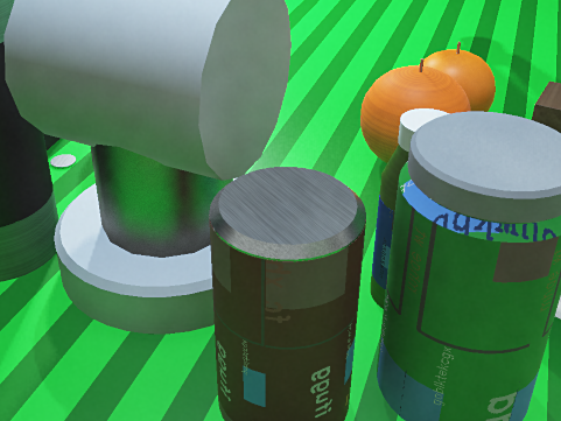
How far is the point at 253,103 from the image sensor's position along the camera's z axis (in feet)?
1.202

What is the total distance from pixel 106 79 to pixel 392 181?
6.20 inches

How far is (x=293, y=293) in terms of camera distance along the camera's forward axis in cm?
27.7

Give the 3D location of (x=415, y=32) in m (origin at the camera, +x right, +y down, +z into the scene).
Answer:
(0.158, -0.208, 0.804)

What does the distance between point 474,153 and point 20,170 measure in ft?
0.854

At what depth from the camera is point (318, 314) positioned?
0.943 feet

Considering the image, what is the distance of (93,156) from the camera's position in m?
0.390

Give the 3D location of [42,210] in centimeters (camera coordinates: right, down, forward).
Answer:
(-14.8, 0.0, 43.2)

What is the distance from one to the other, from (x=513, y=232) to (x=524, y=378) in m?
0.086

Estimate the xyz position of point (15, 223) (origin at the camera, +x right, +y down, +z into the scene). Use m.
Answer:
(-0.159, 0.008, 0.417)

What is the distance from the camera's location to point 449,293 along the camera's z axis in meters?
0.291

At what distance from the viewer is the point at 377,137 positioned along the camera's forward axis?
518 millimetres

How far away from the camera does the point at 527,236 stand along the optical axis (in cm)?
27.0

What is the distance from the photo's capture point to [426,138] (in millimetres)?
296

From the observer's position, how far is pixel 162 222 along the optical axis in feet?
1.266
